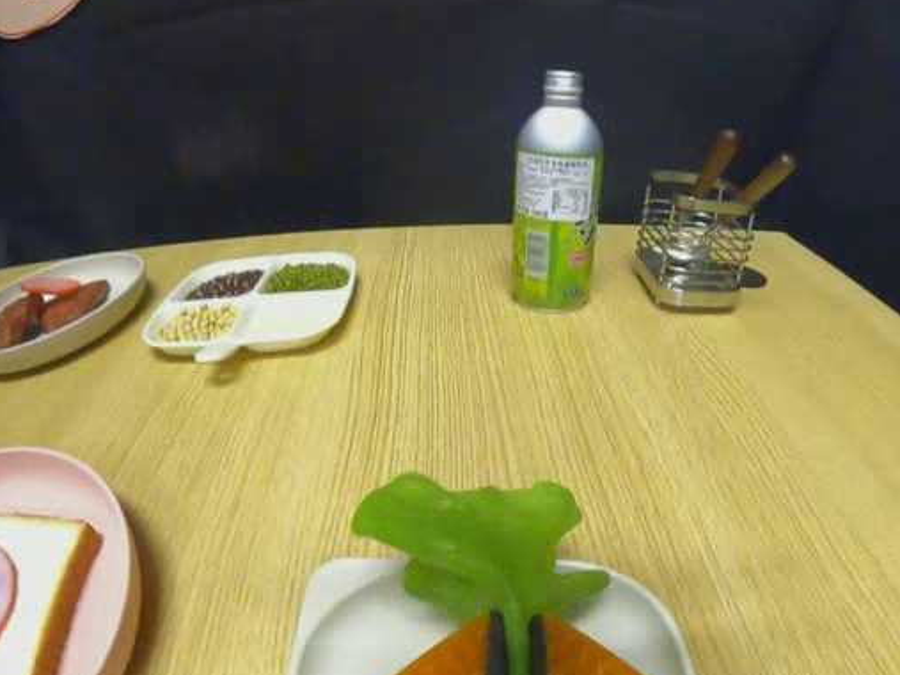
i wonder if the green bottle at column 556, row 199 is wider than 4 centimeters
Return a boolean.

true

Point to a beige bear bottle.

I don't see a beige bear bottle.

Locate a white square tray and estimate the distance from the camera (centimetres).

column 363, row 627, 20.3 centimeters

